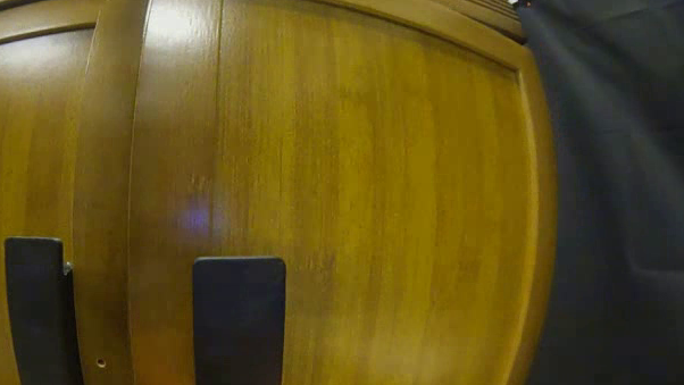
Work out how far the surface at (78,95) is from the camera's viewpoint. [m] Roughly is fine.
It's roughly 0.15 metres from the lens.
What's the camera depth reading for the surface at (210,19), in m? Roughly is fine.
Roughly 0.15 metres.
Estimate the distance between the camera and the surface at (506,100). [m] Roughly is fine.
Close to 0.24 metres.
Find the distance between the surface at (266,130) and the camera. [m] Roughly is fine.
Approximately 0.16 metres.
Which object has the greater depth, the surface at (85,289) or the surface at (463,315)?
Probably the surface at (463,315).
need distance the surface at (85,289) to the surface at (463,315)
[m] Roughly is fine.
Approximately 0.23 metres.
